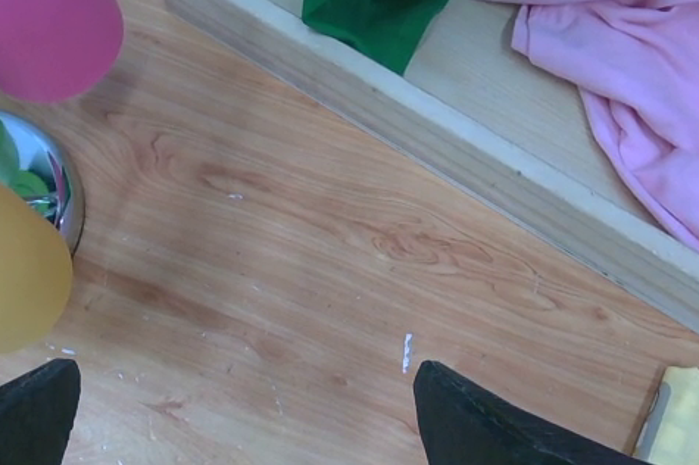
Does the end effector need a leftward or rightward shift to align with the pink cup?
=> Left.
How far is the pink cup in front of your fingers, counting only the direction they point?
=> 178 mm.
